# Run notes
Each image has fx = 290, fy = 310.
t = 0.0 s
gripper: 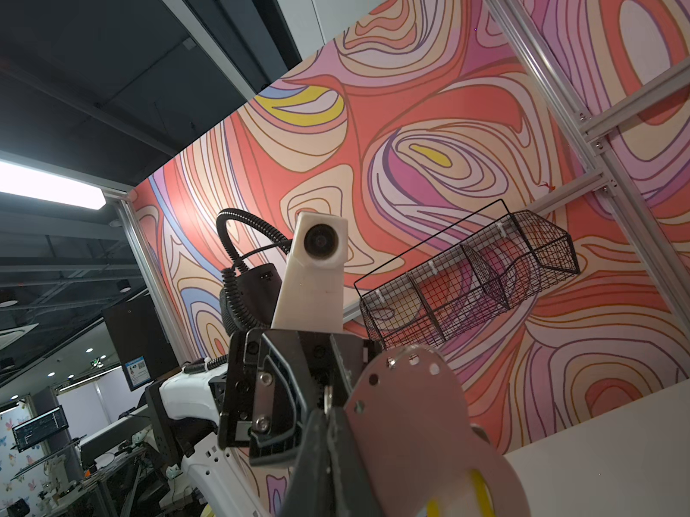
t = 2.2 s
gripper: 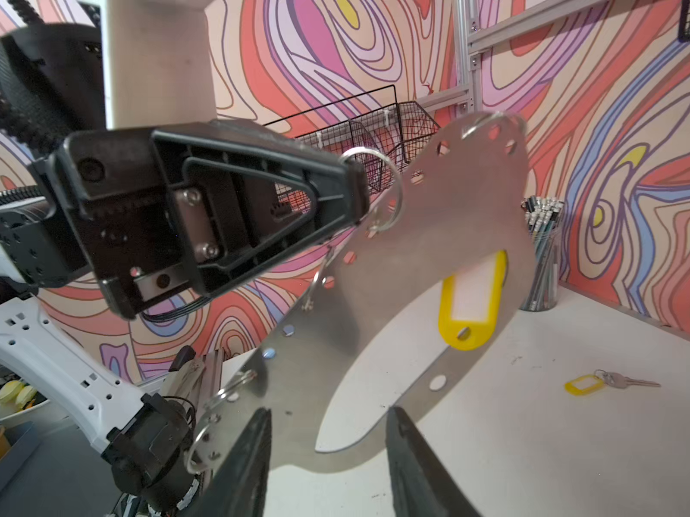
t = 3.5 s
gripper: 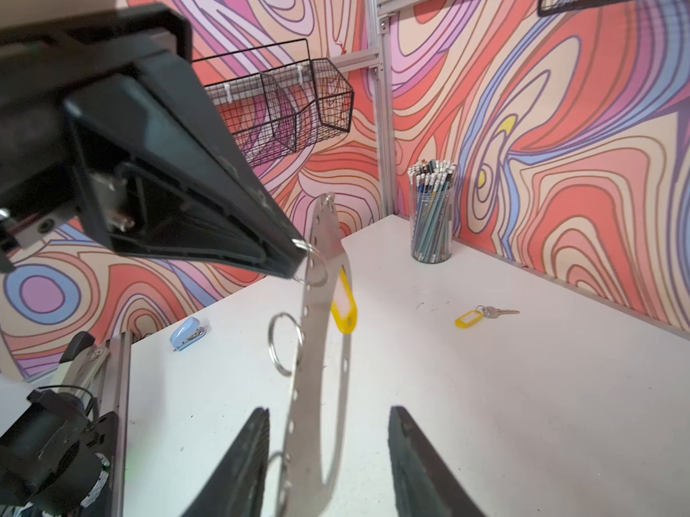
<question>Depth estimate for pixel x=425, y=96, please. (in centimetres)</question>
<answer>It's 66.4cm away.</answer>
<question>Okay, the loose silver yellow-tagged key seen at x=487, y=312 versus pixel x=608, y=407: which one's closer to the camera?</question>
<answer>Pretty sure it's pixel x=608, y=407.</answer>
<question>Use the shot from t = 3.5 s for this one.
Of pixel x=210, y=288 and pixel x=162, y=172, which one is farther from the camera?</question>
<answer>The farther one is pixel x=210, y=288.</answer>
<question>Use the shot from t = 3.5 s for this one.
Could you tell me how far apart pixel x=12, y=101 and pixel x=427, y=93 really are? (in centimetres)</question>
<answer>They're about 71.5cm apart.</answer>
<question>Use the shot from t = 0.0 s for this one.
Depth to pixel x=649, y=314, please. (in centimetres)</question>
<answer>About 62.1cm.</answer>
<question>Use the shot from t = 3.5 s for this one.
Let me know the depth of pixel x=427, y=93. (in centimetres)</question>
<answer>The camera is 65.5cm from pixel x=427, y=93.</answer>
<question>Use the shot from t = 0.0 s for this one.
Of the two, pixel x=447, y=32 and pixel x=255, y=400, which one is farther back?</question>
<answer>I think pixel x=447, y=32.</answer>
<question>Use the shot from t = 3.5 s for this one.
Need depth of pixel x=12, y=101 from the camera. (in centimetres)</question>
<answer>That's 6.4cm.</answer>
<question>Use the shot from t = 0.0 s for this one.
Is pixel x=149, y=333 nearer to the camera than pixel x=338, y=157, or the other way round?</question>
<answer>pixel x=338, y=157</answer>
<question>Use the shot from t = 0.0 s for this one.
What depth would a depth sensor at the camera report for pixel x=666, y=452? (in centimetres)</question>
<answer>Approximately 46.7cm.</answer>
